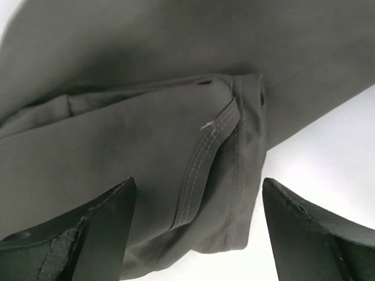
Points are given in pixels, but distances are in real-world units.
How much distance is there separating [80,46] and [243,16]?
9.9 centimetres

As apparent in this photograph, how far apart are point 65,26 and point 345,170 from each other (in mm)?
207

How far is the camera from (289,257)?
0.341ft

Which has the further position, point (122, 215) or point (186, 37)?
point (186, 37)

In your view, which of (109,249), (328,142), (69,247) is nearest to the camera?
(69,247)

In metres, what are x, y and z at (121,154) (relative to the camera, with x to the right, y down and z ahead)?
(-0.036, 0.008, 0.152)

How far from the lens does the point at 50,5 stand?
0.558 ft

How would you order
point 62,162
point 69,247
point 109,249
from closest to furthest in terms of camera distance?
point 69,247 → point 109,249 → point 62,162

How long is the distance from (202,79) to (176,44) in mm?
27

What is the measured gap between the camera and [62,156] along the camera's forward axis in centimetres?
15.3

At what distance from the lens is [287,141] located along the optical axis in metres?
0.18

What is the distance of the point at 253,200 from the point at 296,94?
0.248 feet

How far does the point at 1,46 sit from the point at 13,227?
113mm

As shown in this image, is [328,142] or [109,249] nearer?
[109,249]

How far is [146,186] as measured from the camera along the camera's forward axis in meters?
0.16

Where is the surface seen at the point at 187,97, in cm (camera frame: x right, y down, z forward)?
(0.0, -2.4, 15.5)

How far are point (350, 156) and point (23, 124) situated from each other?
0.21 m

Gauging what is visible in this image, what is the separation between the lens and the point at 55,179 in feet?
0.50

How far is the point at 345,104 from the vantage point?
0.563 ft

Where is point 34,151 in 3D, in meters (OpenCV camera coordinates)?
(-0.084, 0.007, 0.154)

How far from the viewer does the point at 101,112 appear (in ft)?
0.51

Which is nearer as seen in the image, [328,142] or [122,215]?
[122,215]

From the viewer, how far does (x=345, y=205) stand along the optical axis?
0.19m
